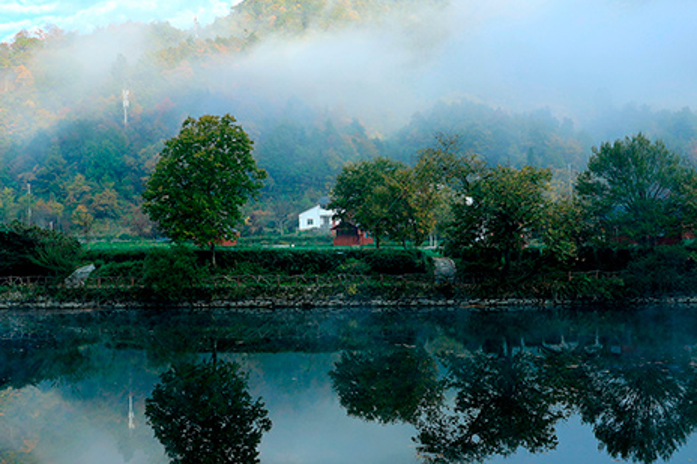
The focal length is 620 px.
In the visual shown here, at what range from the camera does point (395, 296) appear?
31219mm

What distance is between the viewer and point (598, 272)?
3371 centimetres

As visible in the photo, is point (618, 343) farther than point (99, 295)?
No

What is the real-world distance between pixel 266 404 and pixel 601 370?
31.0 feet

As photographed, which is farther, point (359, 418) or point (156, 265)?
point (156, 265)

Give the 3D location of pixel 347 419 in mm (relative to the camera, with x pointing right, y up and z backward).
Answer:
(-50, -4107, -13694)

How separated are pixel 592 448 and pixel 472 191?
21961mm

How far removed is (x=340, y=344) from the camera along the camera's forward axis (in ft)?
72.1

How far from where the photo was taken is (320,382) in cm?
1691

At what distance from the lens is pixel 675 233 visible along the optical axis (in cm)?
3444

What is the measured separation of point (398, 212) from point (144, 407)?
26.0 metres

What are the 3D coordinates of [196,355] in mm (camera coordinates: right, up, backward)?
(-5035, -4054, -20097)

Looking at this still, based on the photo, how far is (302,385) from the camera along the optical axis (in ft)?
54.5

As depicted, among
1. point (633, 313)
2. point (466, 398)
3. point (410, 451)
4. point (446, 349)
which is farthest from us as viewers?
point (633, 313)

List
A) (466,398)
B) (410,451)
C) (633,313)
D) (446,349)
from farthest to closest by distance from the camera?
(633,313) → (446,349) → (466,398) → (410,451)

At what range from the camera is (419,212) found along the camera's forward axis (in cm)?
3760

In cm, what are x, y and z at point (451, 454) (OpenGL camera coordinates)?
(185, -409, -1171)

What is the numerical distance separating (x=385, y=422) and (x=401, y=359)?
19.6ft

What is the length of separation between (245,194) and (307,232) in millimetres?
36108

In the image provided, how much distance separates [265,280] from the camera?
32.5 meters

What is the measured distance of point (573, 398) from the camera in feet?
49.8

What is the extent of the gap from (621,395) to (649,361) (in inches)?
168

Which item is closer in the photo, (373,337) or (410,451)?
(410,451)
